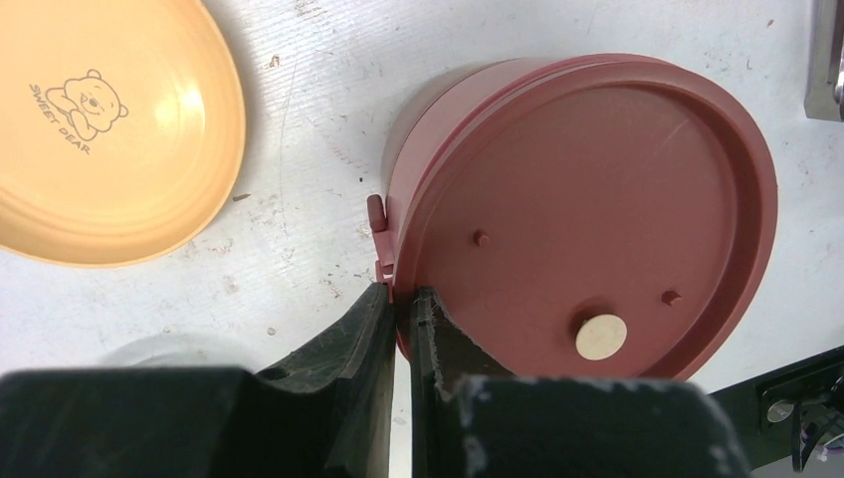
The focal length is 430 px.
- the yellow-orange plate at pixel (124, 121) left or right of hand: left
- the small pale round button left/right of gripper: right
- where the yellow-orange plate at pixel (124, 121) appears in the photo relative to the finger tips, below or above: above
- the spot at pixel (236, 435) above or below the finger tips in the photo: below
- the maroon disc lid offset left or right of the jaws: right: 6.7 cm
